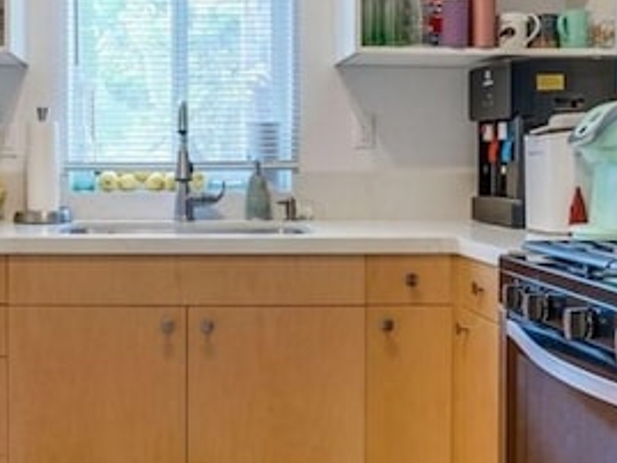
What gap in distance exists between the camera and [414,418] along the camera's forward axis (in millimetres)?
2094

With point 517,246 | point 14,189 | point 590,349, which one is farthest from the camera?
point 14,189

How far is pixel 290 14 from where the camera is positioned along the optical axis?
2.59m

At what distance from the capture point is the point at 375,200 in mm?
2676

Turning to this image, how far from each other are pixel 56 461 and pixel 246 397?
19.7 inches

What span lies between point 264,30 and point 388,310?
1.07 metres

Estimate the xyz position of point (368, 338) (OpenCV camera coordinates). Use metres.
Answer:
(0.14, 0.26, 2.06)

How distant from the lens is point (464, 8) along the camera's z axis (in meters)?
2.42

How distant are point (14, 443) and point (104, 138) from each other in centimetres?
104

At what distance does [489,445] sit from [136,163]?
1.36m

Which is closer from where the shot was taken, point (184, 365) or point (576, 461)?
point (576, 461)

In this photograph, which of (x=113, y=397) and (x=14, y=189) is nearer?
(x=113, y=397)

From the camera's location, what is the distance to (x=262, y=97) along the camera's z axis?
2.62m

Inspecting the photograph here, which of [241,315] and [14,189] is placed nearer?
[241,315]

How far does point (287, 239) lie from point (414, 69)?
3.15ft

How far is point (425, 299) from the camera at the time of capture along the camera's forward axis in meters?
2.09

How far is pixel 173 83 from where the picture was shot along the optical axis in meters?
2.56

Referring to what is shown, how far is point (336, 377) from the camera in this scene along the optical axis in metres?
2.05

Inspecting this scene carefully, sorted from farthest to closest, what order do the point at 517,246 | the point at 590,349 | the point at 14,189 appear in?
the point at 14,189
the point at 517,246
the point at 590,349

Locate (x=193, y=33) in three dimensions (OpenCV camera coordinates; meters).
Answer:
(-0.39, -0.67, 2.56)

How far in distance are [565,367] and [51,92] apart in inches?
72.2

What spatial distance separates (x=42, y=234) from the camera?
1.97 metres

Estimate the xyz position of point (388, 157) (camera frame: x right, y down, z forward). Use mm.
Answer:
(257, -255, 2687)
